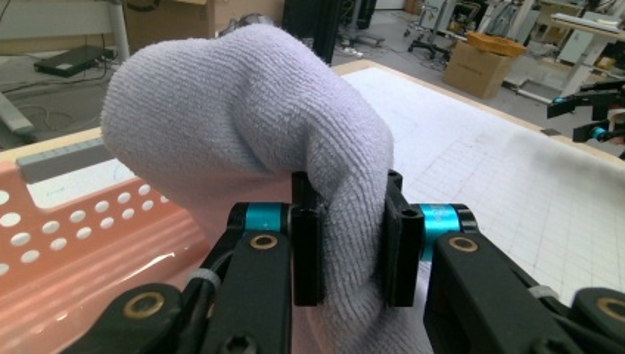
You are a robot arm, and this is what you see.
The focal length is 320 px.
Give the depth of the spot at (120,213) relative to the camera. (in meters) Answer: 0.233
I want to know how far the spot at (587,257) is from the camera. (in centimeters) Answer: 33.1
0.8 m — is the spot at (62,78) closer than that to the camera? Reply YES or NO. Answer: NO
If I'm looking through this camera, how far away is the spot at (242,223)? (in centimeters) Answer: 8.0
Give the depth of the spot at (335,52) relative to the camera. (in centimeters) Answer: 305.5
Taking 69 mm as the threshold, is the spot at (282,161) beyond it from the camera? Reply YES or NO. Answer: YES
